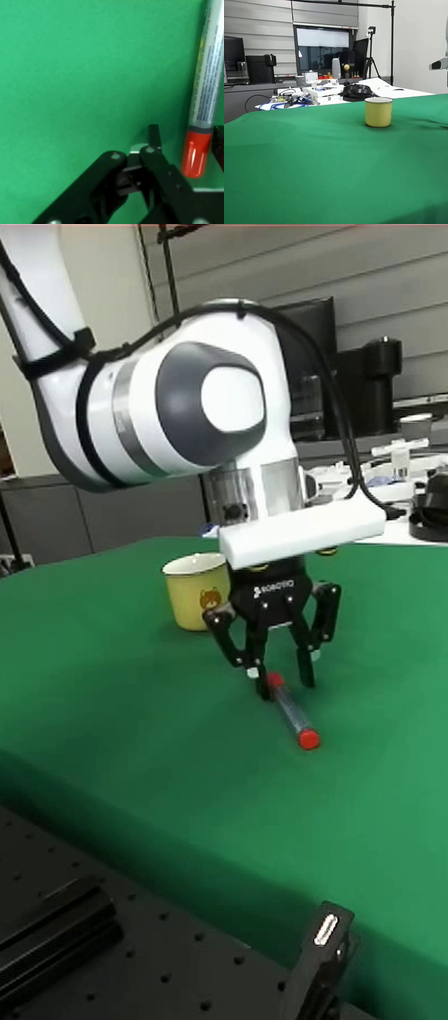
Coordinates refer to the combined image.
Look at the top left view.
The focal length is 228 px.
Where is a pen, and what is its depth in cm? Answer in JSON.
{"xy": [210, 75], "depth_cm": 15.0}
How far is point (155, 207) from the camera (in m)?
0.088
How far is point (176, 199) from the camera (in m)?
0.081
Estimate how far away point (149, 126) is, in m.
0.162
